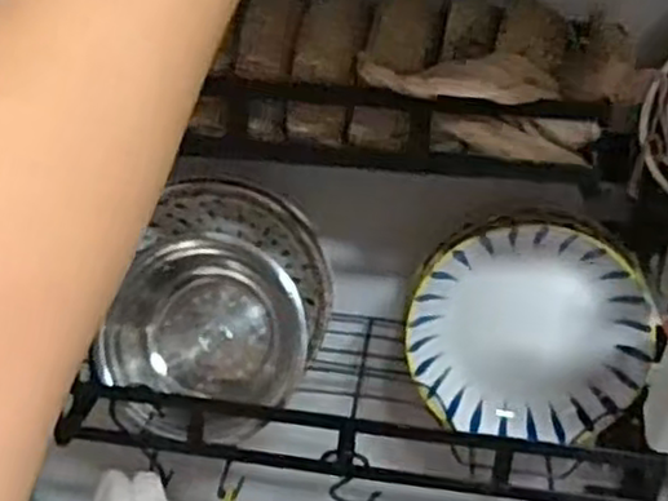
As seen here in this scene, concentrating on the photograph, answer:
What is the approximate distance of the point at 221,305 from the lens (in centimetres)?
70.6

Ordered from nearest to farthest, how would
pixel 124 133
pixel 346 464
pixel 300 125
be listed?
1. pixel 124 133
2. pixel 300 125
3. pixel 346 464

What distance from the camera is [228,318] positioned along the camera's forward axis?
0.70 meters

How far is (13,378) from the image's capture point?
199mm

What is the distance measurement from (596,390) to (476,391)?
0.292ft

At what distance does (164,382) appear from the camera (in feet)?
2.20

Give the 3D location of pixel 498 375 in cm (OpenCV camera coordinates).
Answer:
(12.5, 9.5, 67.6)

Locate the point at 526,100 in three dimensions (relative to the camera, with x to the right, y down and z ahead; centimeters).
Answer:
(10.9, -8.5, 50.2)

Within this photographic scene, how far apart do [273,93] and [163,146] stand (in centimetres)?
31.6

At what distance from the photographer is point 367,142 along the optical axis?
1.839 ft

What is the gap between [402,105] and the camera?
1.804ft

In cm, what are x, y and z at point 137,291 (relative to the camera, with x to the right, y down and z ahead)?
(-14.8, 3.1, 67.2)

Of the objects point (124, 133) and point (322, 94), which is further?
point (322, 94)

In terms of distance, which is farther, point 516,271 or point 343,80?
point 516,271

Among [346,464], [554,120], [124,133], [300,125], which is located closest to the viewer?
[124,133]

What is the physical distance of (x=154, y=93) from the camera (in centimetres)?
24.3

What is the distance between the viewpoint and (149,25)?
241mm

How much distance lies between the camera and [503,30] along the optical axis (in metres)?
0.52

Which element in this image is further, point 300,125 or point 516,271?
point 516,271

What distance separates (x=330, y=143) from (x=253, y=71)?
0.07 m

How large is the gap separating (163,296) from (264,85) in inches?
8.03

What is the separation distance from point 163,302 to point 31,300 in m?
0.48
